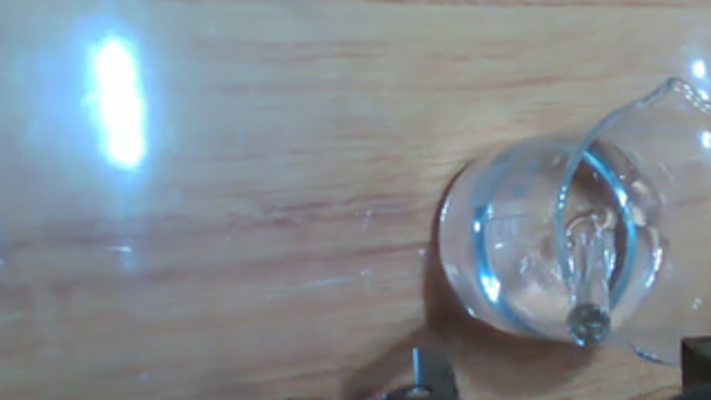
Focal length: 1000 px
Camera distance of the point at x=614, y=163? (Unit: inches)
16.2 in or so.
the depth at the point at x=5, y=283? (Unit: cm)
36.3 cm or so.
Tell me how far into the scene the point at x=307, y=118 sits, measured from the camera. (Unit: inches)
About 15.8 in.
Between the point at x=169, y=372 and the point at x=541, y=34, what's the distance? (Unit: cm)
Somewhere around 21.0 cm.
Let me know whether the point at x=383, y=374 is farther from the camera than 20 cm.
yes
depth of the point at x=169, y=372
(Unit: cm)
37.8 cm from the camera.
